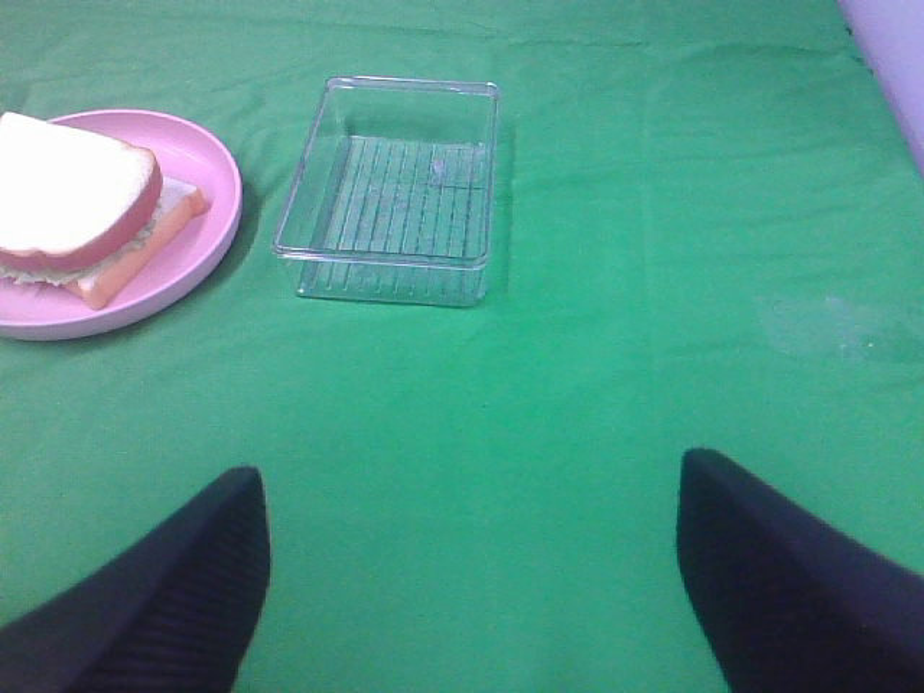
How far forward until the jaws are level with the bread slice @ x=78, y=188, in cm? 34.8 cm.
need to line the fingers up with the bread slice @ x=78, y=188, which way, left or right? Left.
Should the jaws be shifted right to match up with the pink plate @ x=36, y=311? No.
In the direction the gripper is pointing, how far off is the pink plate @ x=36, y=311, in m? 0.320 m.
